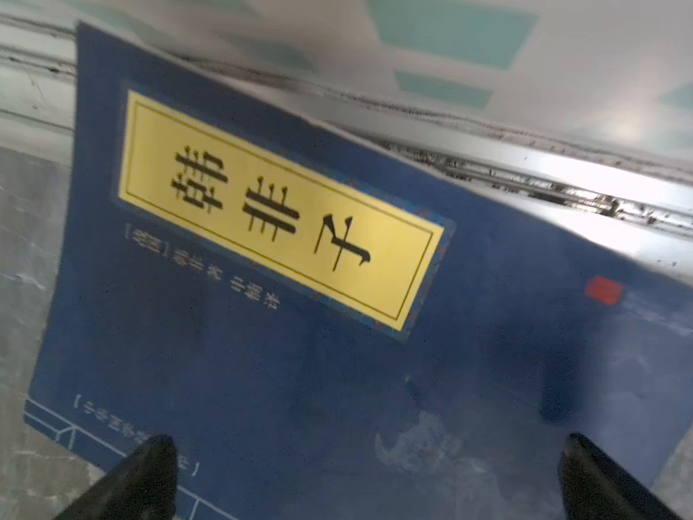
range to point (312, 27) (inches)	3.7
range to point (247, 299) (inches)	4.6
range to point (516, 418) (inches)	4.1
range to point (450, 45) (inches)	3.2
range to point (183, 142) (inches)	4.3
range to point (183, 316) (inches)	4.8
